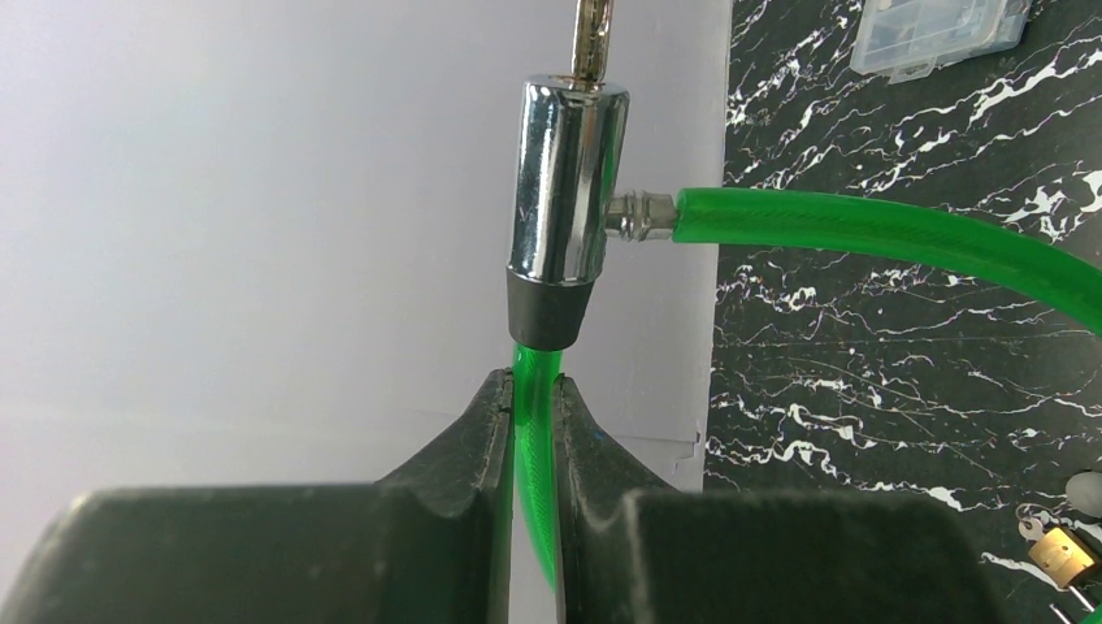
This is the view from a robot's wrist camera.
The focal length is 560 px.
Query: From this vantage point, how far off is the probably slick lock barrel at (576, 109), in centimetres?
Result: It's about 10.0 centimetres away.
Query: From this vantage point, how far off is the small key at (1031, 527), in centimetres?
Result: It's about 38.1 centimetres away.
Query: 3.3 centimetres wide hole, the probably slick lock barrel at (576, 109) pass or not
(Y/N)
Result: Y
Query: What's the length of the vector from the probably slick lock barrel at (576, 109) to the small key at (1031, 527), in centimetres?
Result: About 46.9 centimetres, straight-line.
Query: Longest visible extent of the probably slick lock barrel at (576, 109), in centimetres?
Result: 5.7 centimetres, roughly.
